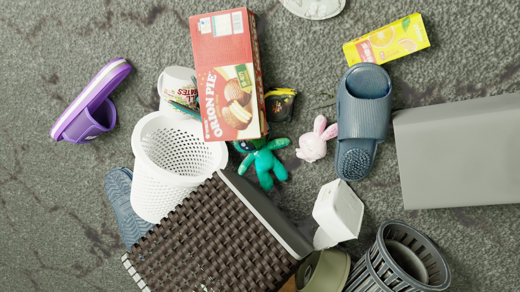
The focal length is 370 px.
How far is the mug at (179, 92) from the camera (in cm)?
77.7
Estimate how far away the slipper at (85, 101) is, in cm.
82.7
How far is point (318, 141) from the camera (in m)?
0.739
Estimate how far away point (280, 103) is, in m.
0.729
